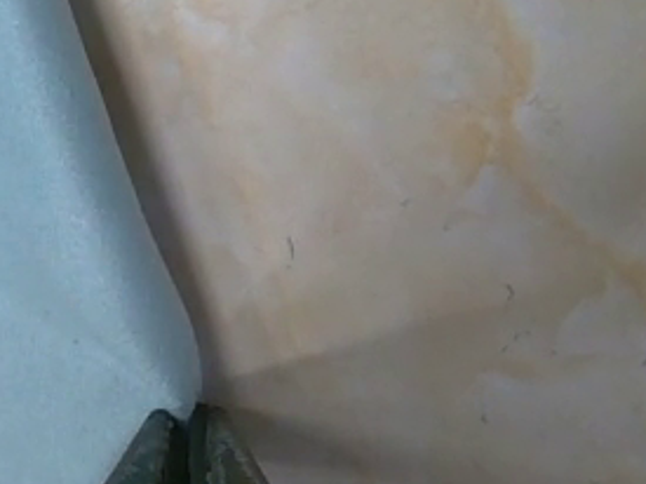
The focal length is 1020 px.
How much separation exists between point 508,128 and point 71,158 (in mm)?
57

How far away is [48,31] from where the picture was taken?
0.131 meters

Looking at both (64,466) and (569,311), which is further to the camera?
(64,466)

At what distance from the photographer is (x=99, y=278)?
0.140 metres

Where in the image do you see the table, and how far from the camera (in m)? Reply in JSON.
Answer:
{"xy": [348, 308], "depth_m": 0.137}

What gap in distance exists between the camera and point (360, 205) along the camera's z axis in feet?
0.433

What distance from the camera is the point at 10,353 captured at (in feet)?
0.497

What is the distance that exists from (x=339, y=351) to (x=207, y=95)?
0.039 metres

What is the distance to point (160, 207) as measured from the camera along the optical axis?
139 mm

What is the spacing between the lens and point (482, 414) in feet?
0.449

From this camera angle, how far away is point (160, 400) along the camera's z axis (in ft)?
0.475

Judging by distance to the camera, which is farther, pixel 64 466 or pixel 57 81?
pixel 64 466

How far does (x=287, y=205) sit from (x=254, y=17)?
24 millimetres

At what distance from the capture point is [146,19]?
5.17 inches

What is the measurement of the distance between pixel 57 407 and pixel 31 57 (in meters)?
0.054

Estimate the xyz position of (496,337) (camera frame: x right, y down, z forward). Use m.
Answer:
(0.022, 0.012, 0.133)

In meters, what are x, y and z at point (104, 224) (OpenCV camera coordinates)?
(-0.030, -0.002, 0.137)
